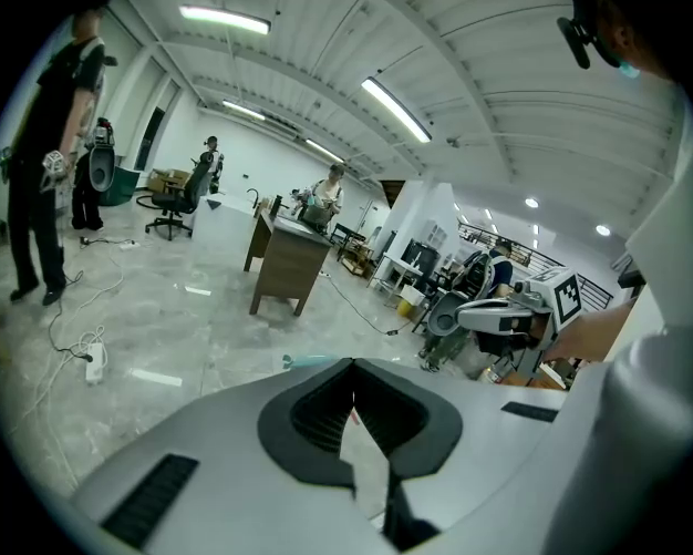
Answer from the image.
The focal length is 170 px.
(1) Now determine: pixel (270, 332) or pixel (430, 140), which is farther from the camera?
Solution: pixel (430, 140)
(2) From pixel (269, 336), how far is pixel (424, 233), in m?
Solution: 4.63
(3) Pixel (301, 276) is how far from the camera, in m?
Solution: 1.33
